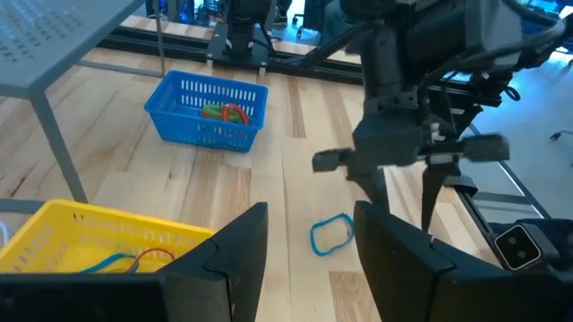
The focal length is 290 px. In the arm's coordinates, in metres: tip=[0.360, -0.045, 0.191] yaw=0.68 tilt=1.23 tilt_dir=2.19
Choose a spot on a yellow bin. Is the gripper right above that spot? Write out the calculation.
Yellow bin: pixel (74, 233)
Where the gripper would land: below the image
Offset right in the image ≈ -0.184 m
Offset up in the image ≈ 0.091 m
Image right, in the arm's axes = (cos(yaw), sin(yaw)) = (cos(0.68), sin(0.68)) = (0.778, 0.629)
Image up, in the arm's axes = (-sin(yaw), cos(yaw)) = (-0.629, 0.778)
Move = offset right × image right + offset up × image up = -0.184 × (0.778, 0.629) + 0.091 × (-0.629, 0.778) = (-0.200, -0.045) m
Goal = tip + move = (0.360, -0.045) + (-0.200, -0.045) = (0.160, -0.090) m
Length of the move = √((-0.200)² + (-0.045)²) = 0.205 m
Lined up (within 0.02 m)? 0.205 ≥ 0.02, so no
